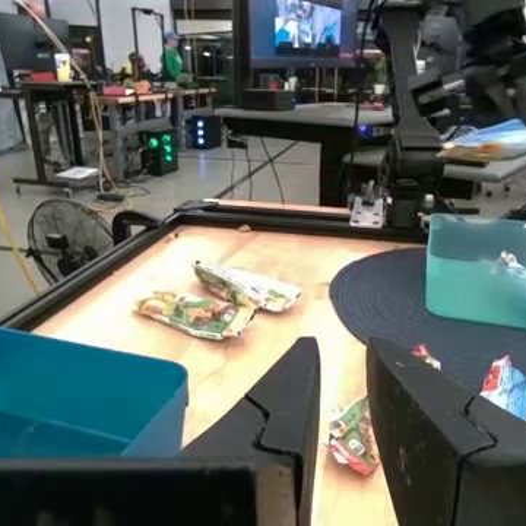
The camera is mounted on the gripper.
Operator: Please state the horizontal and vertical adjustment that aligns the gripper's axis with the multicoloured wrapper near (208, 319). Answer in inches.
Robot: 4 inches to the left / 6 inches down
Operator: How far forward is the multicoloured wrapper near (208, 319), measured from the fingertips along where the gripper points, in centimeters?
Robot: about 32 centimeters
